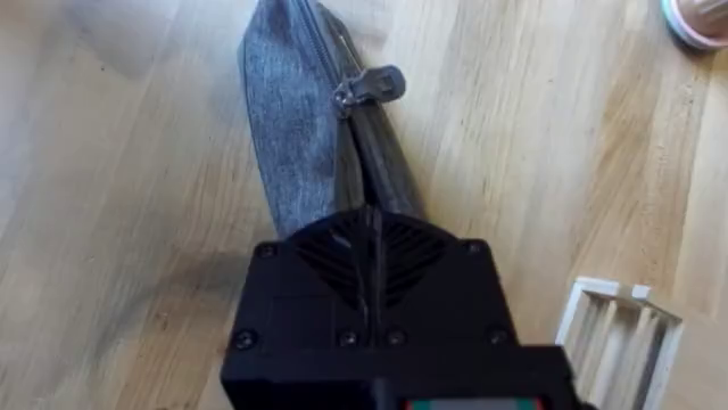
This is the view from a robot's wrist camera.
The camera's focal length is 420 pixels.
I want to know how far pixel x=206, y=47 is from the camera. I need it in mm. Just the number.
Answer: 285
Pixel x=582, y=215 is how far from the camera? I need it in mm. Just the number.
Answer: 323
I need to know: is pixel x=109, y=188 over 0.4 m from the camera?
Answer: No.
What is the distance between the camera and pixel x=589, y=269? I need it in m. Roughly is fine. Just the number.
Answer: 0.32
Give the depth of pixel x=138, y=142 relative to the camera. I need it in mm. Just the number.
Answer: 269
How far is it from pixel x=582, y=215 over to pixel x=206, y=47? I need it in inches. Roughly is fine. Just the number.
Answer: 12
